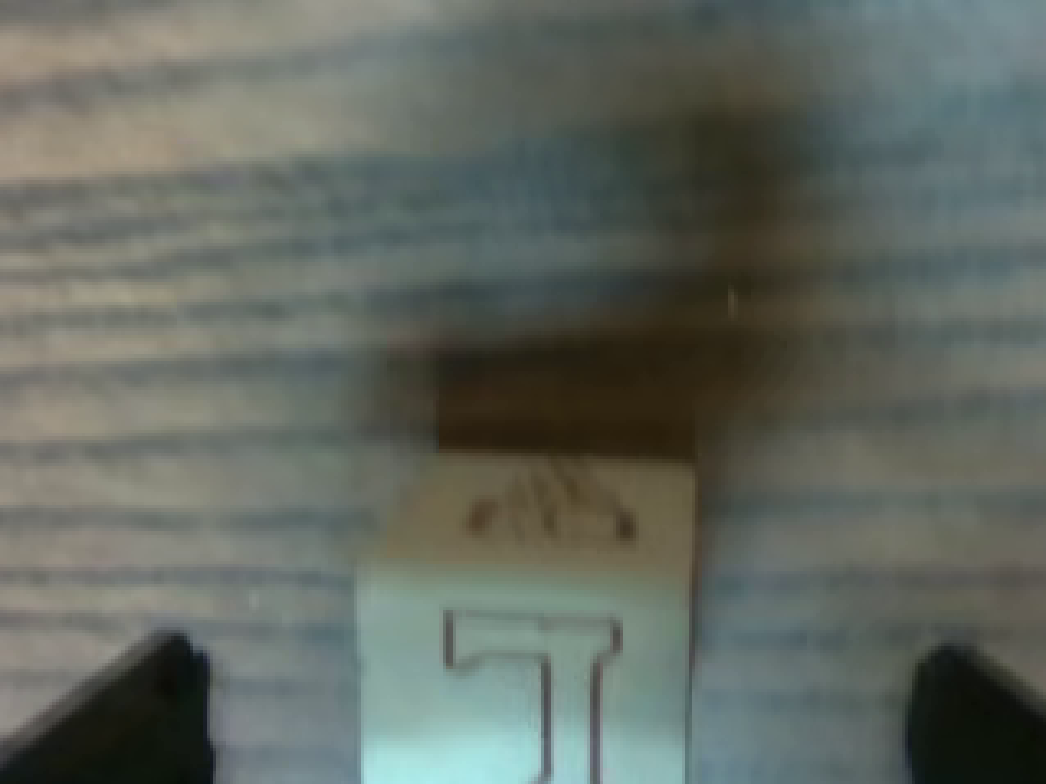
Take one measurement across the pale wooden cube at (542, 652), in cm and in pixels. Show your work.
Physical size: about 3.0 cm
Edge pixels: (363, 646), (687, 657)
Size in pixels = sqrt((687 - 363)^2 + (657 - 646)^2) = 324 px
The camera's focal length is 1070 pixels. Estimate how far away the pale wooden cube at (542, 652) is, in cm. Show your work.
Distance from the camera = focal length * physical size / size in pixels = 1070 * 3.0 / 324 = 9.9 cm
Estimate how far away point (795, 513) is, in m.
0.121
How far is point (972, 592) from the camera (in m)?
0.121
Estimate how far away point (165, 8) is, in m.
0.120
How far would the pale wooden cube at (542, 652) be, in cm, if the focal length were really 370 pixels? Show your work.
Distance from the camera = focal length * physical size / size in pixels = 370 * 3.0 / 324 = 3.4 cm
